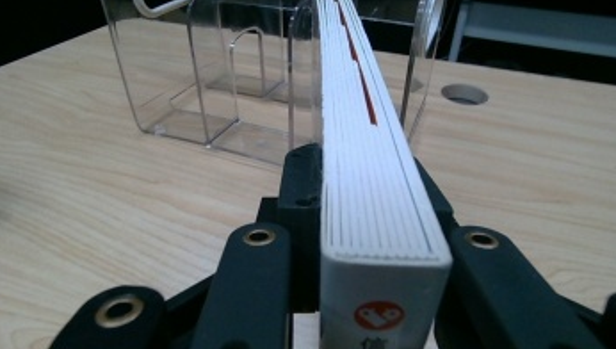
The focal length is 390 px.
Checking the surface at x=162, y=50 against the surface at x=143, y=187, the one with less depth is the surface at x=143, y=187.
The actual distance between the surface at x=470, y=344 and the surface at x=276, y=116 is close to 332 mm.
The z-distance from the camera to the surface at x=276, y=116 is 383 mm.
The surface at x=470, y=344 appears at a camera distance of 68 mm.
